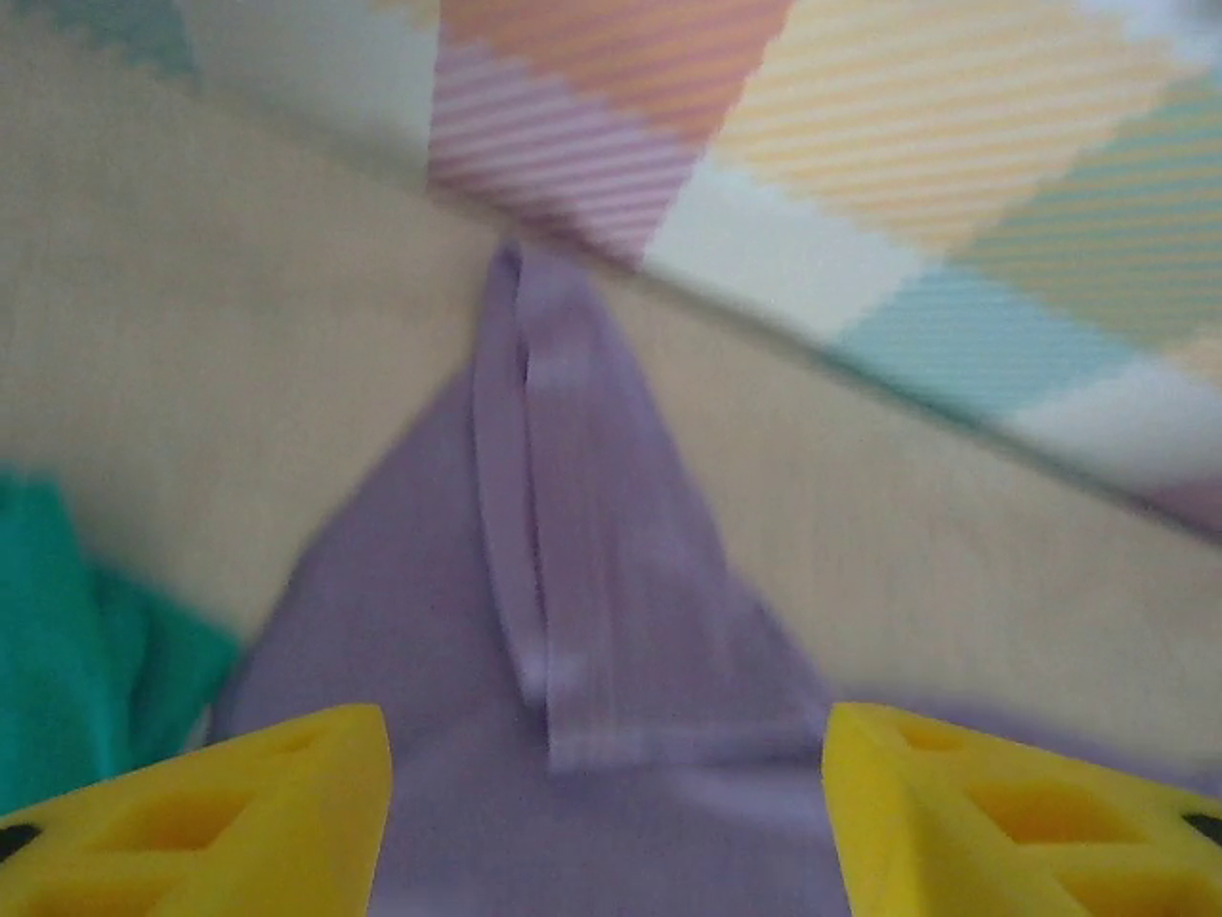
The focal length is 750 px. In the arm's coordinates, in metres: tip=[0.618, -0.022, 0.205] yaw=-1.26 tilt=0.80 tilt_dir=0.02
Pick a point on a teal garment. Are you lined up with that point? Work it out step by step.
Teal garment: pixel (111, 669)
Going straight down, the gripper lands at: (456, 714)
Error right in the image ≈ -0.095 m
Error up in the image ≈ 0.013 m
Image right, in the arm's axes = (cos(yaw), sin(yaw)) = (cos(-1.26), sin(-1.26)) = (0.306, -0.952)
Image up, in the arm's axes = (-sin(yaw), cos(yaw)) = (0.952, 0.306)
Move = error right × image right + error up × image up = -0.095 × (0.306, -0.952) + 0.013 × (0.952, 0.306) = (-0.017, 0.094) m
New position = tip + move = (0.618, -0.022) + (-0.017, 0.094) = (0.601, 0.072) m
Distance to move = √((-0.017)² + 0.094²) = 0.096 m
Lined up (within 0.02 m)? 0.096 ≥ 0.02, so no
